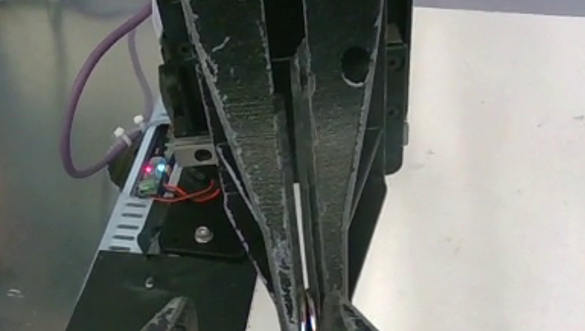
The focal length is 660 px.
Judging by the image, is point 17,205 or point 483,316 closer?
point 483,316

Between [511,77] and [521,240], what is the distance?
0.649 feet

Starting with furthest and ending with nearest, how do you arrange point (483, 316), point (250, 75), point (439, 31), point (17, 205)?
point (439, 31) > point (17, 205) > point (483, 316) > point (250, 75)

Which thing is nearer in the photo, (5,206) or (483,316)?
(483,316)

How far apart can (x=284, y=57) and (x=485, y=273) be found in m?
0.35

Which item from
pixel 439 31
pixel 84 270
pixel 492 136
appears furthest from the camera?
pixel 439 31

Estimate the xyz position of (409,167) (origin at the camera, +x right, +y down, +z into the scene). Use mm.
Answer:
(97, 3, 558)

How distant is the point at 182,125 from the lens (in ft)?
0.75

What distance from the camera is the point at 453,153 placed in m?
0.57

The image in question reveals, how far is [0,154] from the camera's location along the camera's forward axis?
0.58 meters

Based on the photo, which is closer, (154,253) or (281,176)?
(281,176)

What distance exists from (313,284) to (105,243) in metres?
0.38

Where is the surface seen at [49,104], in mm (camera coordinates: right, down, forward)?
(-234, -58, 630)

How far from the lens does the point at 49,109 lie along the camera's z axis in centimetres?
62.5

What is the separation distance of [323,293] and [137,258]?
1.163 feet

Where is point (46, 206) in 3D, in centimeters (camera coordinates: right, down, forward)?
(-20.5, 3.5, 53.9)

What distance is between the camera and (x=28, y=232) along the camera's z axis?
0.52 m

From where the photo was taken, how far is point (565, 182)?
0.54m

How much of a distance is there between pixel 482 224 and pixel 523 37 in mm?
255

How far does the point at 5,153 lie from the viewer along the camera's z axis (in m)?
0.58

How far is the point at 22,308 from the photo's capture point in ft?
1.54

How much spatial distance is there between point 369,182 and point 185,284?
315 millimetres

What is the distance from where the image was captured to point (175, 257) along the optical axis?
498 mm
